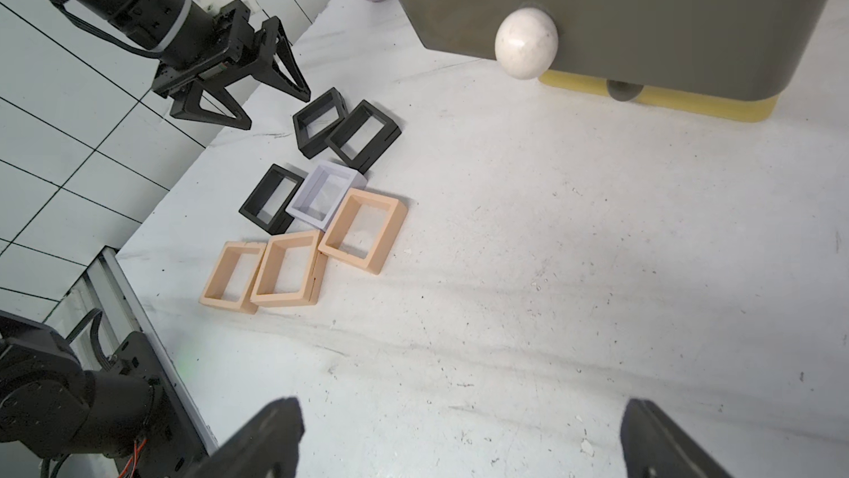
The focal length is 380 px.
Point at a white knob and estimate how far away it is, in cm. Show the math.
Position in the image: (526, 41)
Edge pixels: (495, 43), (558, 43)
Span in the image = 558 - 495 = 63 px
Physical span ≈ 2.8 cm
Depth = focal length × physical span / span in the image = 380 × 2.8 / 63 = 16.9 cm
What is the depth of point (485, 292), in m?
0.31
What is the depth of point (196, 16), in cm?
31.4
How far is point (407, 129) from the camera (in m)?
0.44
